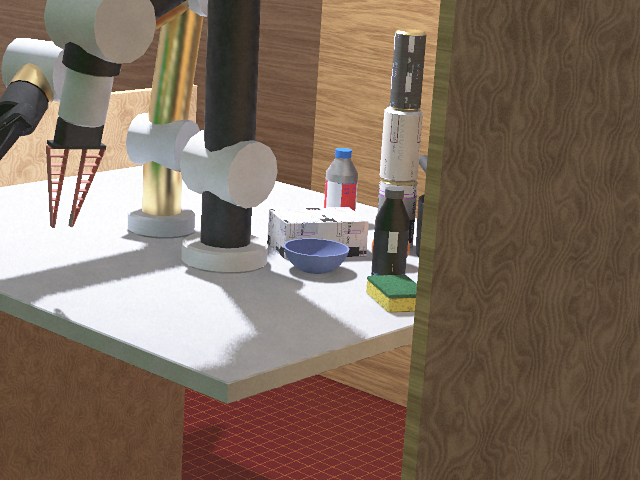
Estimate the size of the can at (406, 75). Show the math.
True span ≈ 13.6 cm
Edges: (404, 110), (410, 29)
Span in pixels = √((410 - 404)² + (110 - 29)²) = 81 px
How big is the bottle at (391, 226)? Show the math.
True span ≈ 13.9 cm
Edges: (388, 274), (394, 187)
Span in pixels = √((394 - 388)² + (274 - 187)²) = 87 px
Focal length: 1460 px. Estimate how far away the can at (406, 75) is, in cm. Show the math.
Depth = focal length · true span / span in pixels = 1460 · 13.6 / 81 = 245.1 cm
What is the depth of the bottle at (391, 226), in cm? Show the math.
Depth = focal length · true span / span in pixels = 1460 · 13.9 / 87 = 233.3 cm
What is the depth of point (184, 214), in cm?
254.0
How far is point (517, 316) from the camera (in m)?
1.75
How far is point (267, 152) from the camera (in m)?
2.33
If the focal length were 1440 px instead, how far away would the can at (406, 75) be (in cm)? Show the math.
Depth = focal length · true span / span in pixels = 1440 · 13.6 / 81 = 241.8 cm
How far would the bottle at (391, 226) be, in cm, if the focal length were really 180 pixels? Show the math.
Depth = focal length · true span / span in pixels = 180 · 13.9 / 87 = 28.8 cm
